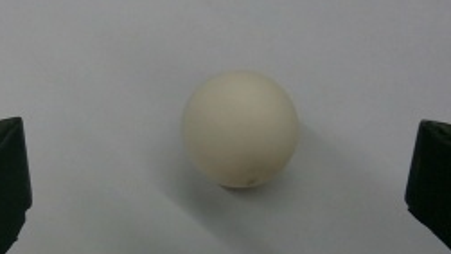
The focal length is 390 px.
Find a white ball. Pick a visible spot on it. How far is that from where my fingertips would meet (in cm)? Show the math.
Where the fingertips would meet: pixel (215, 130), depth ≈ 11.2 cm
White ball: pixel (239, 116), depth ≈ 12.0 cm
Forward = object depth − fingertip depth = 12.0 − 11.2 = 0.8 cm
Right of the fingertips ≈ 0.8 cm
Down from the fingertips ≈ -0.4 cm
Straight-line distance = √(forward² + right² + down²) = √(0.8² + 0.8² + (-0.4)²) = 1.2 cm
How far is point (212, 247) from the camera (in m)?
0.13
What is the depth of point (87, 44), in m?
0.18
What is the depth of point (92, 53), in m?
0.17
